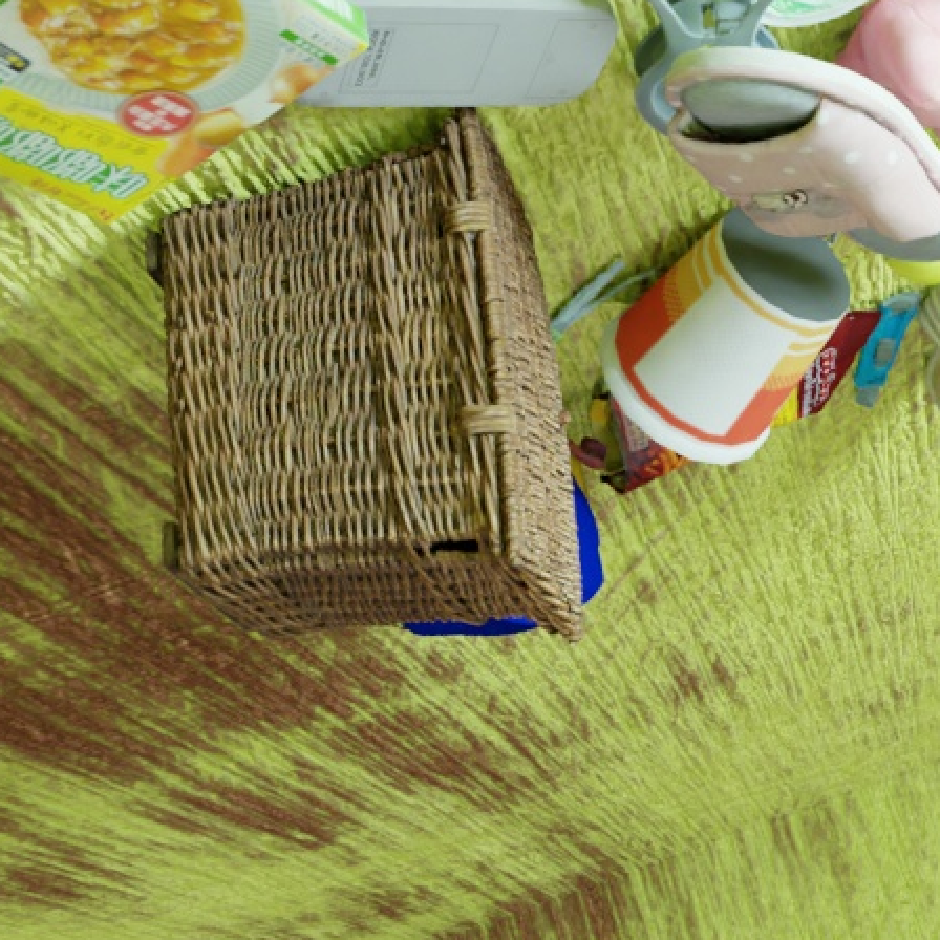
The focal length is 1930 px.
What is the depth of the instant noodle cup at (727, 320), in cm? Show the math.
Opposite edges: (816, 239), (677, 455)
True span ≈ 15.9 cm
Span in pixels = sqrt((816 - 677)^2 + (455 - 239)^2) = 257 px
Depth = focal length * true span / span in pixels = 1930 * 15.9 / 257 = 119.4 cm
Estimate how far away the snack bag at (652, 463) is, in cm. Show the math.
Opposite edges: (572, 446), (858, 361)
True span ≈ 21.5 cm
Span in pixels = sqrt((858 - 572)^2 + (446 - 361)^2) = 298 px
Depth = focal length * true span / span in pixels = 1930 * 21.5 / 298 = 139.2 cm
